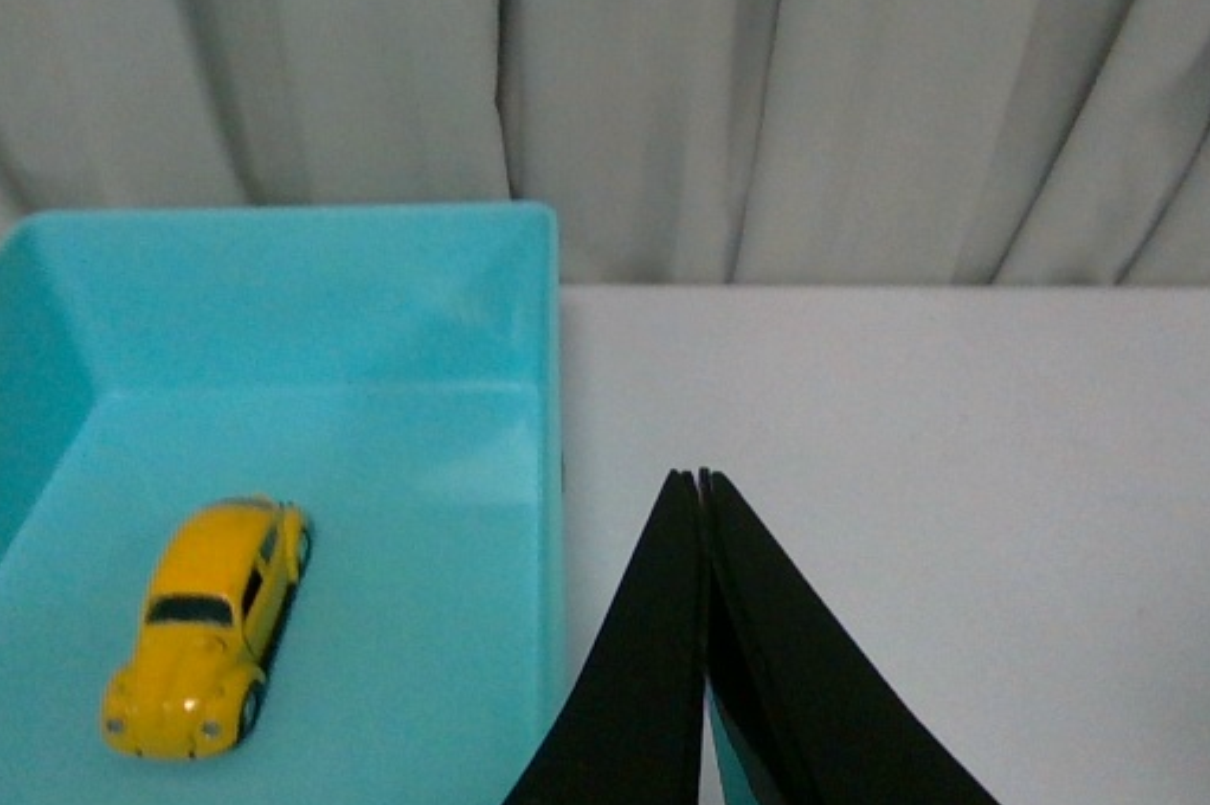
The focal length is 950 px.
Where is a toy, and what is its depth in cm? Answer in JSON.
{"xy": [185, 702], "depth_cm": 30.4}
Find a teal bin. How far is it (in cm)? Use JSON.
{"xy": [133, 370], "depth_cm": 46.9}
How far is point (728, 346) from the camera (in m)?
0.52
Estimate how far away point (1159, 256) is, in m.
0.55
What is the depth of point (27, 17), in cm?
45.8
